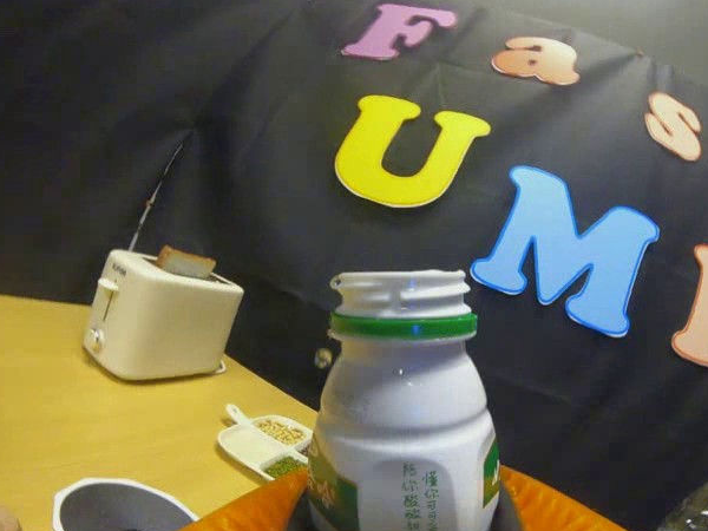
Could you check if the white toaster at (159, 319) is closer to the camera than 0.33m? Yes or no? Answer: No
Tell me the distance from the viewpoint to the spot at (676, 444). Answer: The spot at (676, 444) has a depth from the camera of 0.498m.
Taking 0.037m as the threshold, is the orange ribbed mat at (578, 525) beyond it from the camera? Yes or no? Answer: Yes
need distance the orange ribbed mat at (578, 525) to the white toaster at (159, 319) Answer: The orange ribbed mat at (578, 525) and the white toaster at (159, 319) sit about 0.503m from each other.
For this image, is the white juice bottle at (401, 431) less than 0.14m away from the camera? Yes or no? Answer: Yes
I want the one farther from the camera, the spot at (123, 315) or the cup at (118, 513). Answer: Between the spot at (123, 315) and the cup at (118, 513), the one lying at greater depth is the spot at (123, 315).
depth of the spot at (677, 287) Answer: The estimated depth of the spot at (677, 287) from the camera is 0.580m.
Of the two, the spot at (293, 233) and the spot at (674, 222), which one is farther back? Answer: Comparing the spot at (674, 222) and the spot at (293, 233), the more distant object is the spot at (293, 233).
